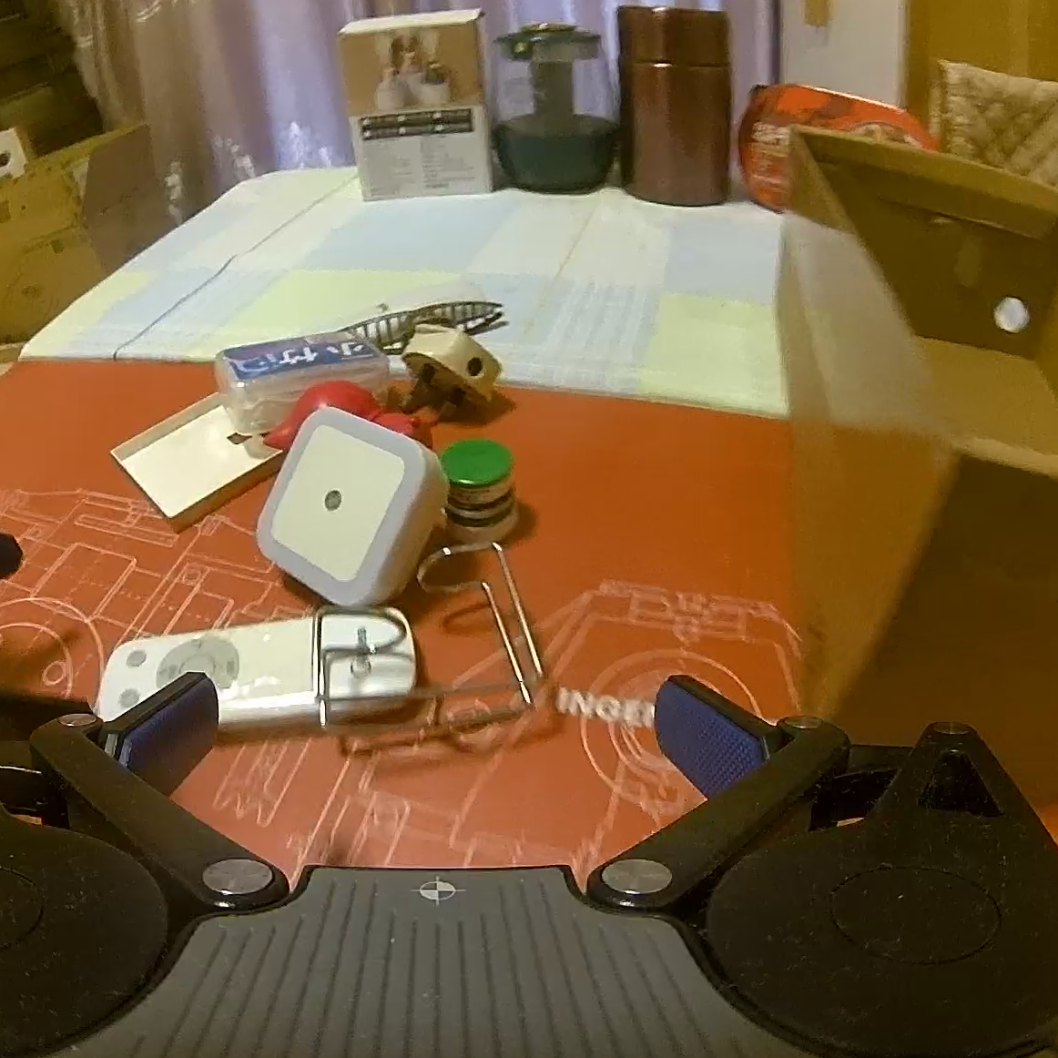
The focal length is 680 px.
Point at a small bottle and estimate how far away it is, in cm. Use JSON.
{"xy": [475, 464], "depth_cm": 27.1}
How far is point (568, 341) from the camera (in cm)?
39.6
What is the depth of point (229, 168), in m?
1.643
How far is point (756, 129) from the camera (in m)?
0.521
